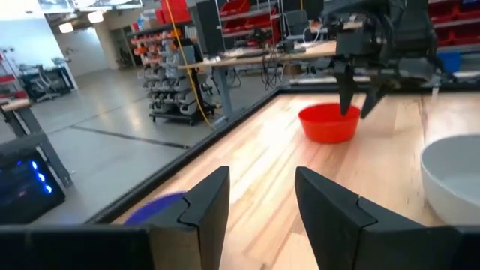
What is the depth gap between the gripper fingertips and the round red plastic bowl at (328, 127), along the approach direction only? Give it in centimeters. 33.4 cm
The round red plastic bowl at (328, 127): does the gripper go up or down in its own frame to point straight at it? down
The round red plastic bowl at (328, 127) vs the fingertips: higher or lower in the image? higher
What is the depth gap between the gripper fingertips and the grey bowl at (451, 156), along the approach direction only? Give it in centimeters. 18.8 cm
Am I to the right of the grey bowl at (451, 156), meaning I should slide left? no
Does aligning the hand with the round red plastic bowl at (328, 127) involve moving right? yes
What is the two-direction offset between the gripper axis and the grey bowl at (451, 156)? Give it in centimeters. right 26.0 cm, down 7.4 cm
